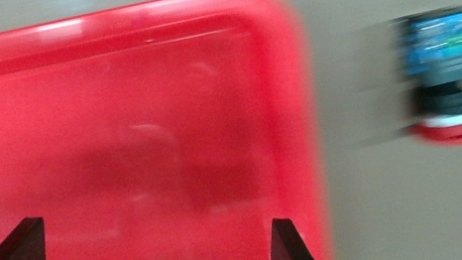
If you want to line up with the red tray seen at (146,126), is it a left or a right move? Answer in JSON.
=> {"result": "left"}
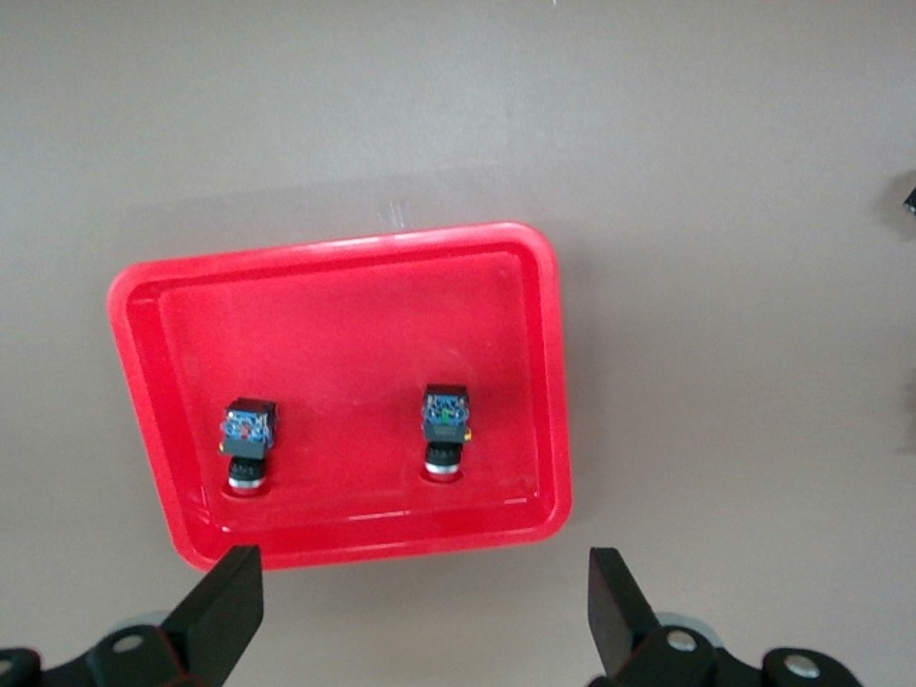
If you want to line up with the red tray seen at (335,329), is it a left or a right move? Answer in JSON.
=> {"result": "left"}
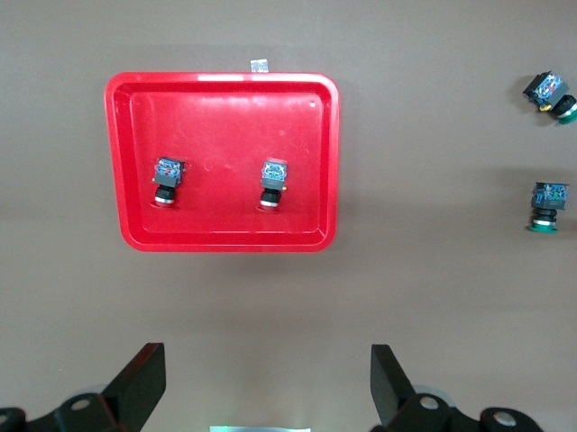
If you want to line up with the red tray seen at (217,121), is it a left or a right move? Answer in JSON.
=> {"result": "left"}
